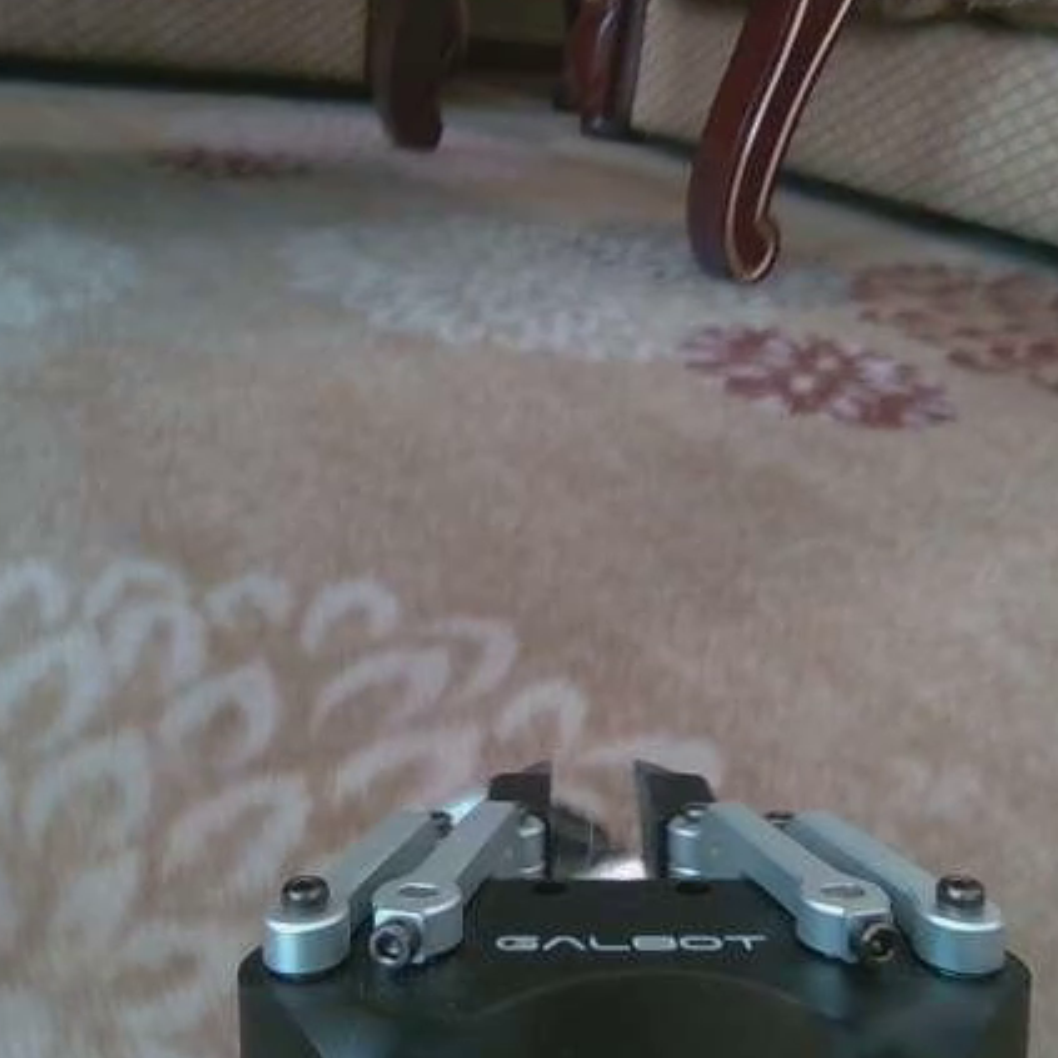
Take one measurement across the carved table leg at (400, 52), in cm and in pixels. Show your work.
Actual span ~ 10.9 cm
Edge pixels: (370, 49), (444, 57)
Apparent span = sqrt((444 - 370)**2 + (57 - 49)**2) = 74 px
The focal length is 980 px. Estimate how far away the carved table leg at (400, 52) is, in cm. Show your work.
Distance from the camera = focal length * actual span / apparent span = 980 * 10.9 / 74 = 144.4 cm
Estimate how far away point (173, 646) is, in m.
0.36
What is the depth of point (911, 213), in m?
1.52
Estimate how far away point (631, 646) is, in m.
0.41
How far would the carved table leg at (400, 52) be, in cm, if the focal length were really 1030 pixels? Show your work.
Distance from the camera = focal length * actual span / apparent span = 1030 * 10.9 / 74 = 151.7 cm
